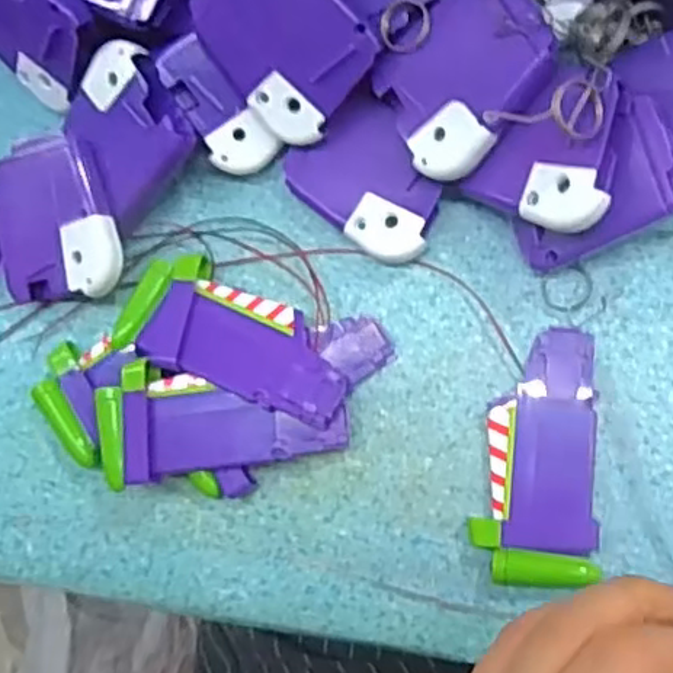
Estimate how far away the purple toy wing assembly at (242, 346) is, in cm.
31.3
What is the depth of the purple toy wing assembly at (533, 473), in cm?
29.9
